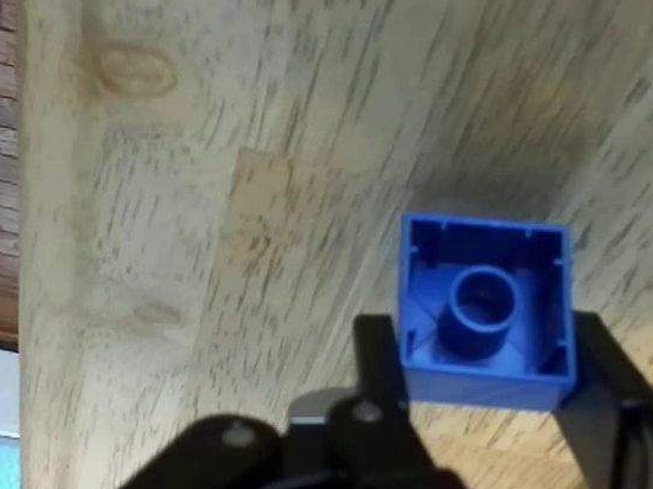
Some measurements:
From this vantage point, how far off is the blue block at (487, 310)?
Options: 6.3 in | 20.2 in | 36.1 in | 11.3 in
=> 6.3 in
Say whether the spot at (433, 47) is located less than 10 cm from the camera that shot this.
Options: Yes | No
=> No
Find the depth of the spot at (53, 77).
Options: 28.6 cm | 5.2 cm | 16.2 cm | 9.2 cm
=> 16.2 cm
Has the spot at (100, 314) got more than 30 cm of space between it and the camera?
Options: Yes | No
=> No
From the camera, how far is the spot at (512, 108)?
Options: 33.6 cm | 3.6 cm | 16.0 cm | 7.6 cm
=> 16.0 cm
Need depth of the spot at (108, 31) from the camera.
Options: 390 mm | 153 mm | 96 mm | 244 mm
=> 153 mm
